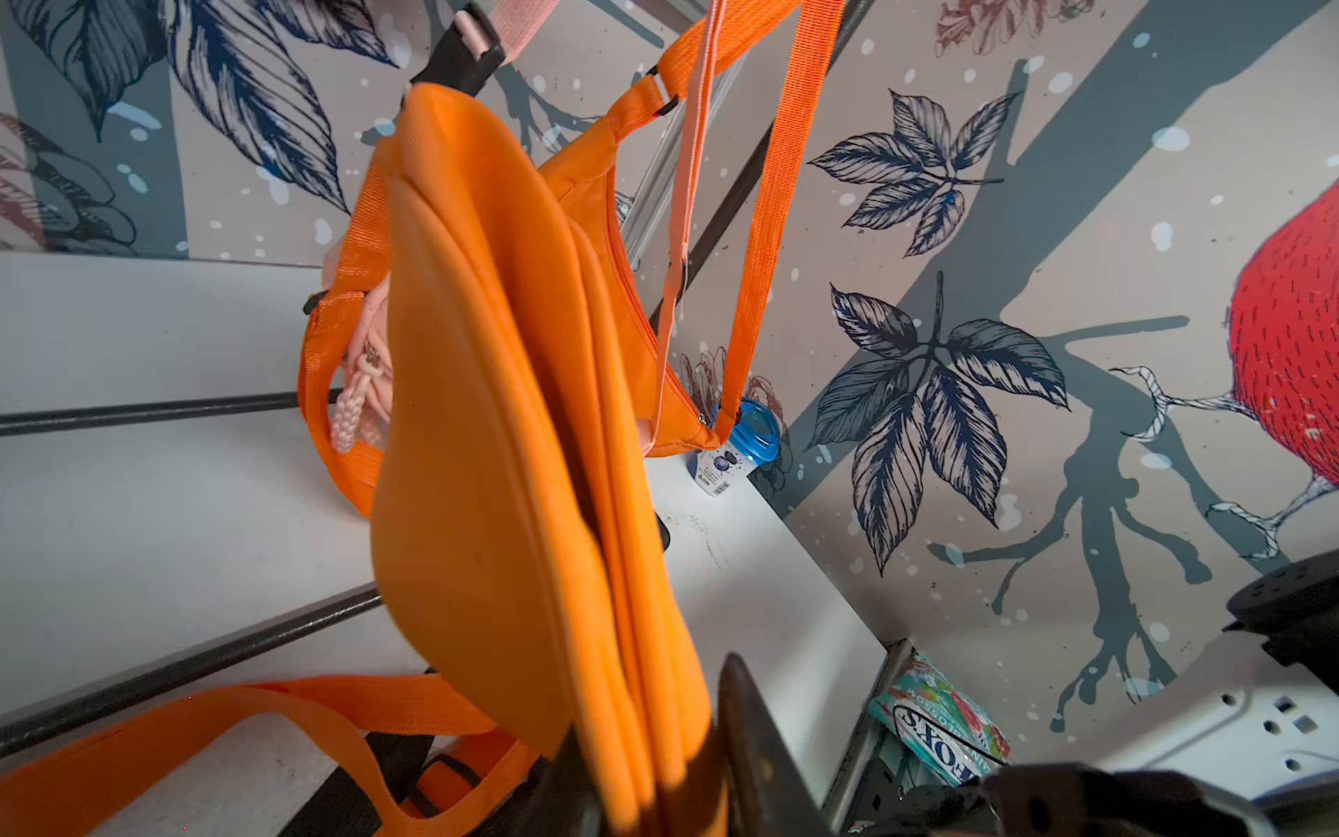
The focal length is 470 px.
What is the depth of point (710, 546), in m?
0.57
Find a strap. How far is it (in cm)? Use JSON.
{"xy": [141, 748], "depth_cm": 23.2}
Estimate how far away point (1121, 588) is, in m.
0.49
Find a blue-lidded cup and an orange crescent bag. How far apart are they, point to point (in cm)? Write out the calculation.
Blue-lidded cup: at (750, 448), depth ≈ 57.4 cm
Orange crescent bag: at (551, 573), depth ≈ 7.1 cm
Gap in the image plane ≈ 12.3 cm
Depth gap = 57.4 - 7.1 = 50.3 cm
Distance = √(gap in the image plane² + depth gap²) = √(12.3² + 50.3²) = 51.8 cm
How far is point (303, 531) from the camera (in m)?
0.35
